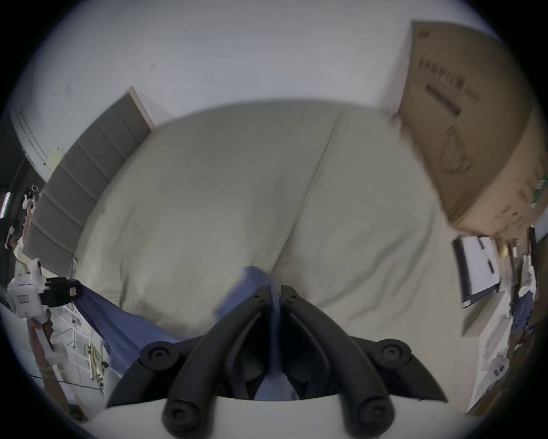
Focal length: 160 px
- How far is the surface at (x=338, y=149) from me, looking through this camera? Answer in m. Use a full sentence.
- From the lens, the surface at (x=338, y=149) is about 0.409 m away.
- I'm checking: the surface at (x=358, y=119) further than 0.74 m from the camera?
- nope
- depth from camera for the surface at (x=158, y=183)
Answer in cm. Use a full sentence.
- Looking through the camera, the surface at (x=158, y=183) is about 46.5 cm away.
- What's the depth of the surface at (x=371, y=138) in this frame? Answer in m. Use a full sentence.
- The camera is separated from the surface at (x=371, y=138) by 0.426 m.
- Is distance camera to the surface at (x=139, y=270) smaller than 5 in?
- nope
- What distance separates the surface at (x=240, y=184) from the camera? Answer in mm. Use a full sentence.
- Relative to the camera, the surface at (x=240, y=184) sits at a depth of 390 mm.
